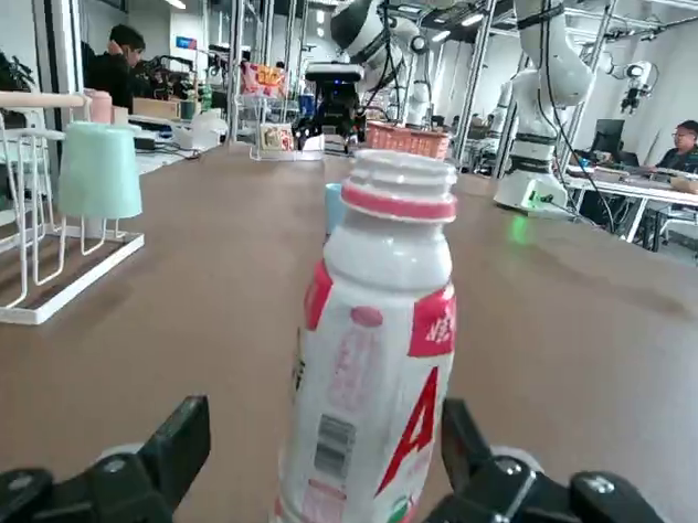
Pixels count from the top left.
### Report the depth value at point column 285, row 310.
452 mm

### Would you say point column 122, row 390 or point column 114, row 499 is farther from the camera?
point column 122, row 390

### Guess how far point column 87, row 178 is from the lens.
399 mm

### How much distance separates the camera from point column 155, row 158?
1239 mm

### distance camera point column 271, row 189
1022 mm

### 700 mm — is point column 515, row 390 closer than that to the camera? Write 1 for yes and 0 for no.
1

